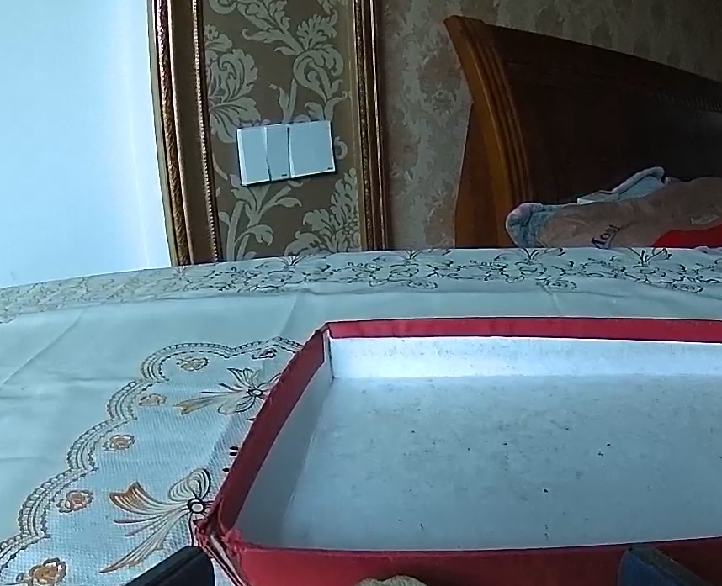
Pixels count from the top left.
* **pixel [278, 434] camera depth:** 27 cm.
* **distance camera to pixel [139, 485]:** 28 cm.
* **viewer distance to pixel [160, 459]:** 30 cm.
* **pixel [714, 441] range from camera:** 27 cm.
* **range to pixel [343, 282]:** 57 cm.
